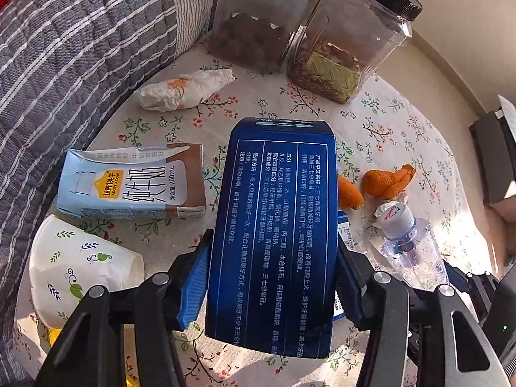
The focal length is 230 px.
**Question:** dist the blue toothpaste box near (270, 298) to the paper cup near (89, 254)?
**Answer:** 4.5 in

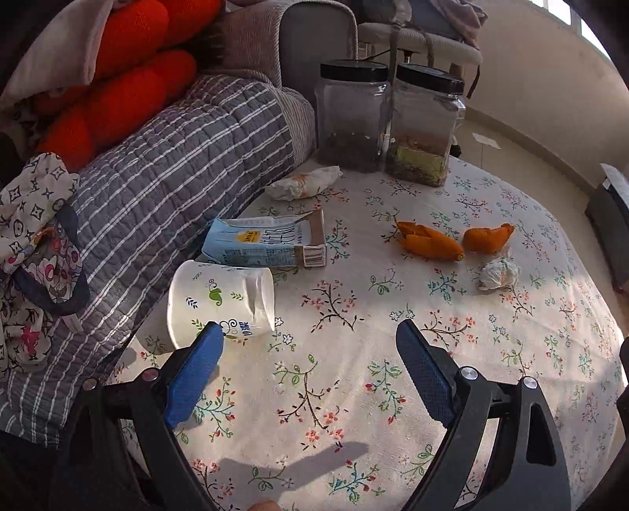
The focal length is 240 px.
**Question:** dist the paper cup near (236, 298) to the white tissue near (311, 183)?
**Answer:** 6.9 in

